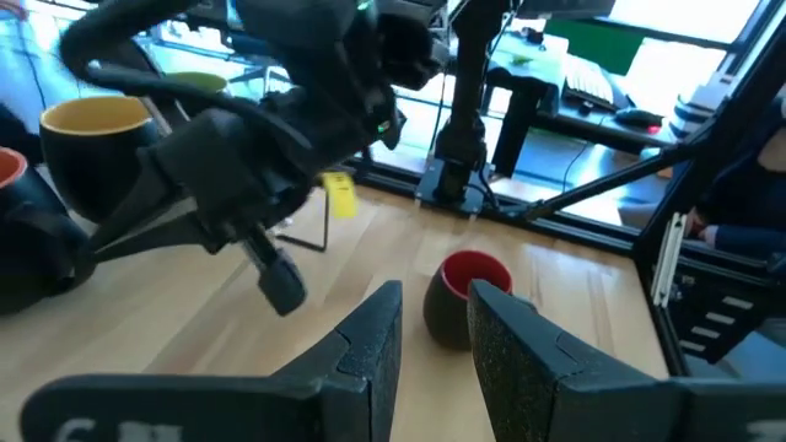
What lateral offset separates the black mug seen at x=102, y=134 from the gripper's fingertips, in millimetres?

254 mm to the left

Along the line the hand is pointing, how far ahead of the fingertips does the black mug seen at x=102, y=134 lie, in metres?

About 0.234 m

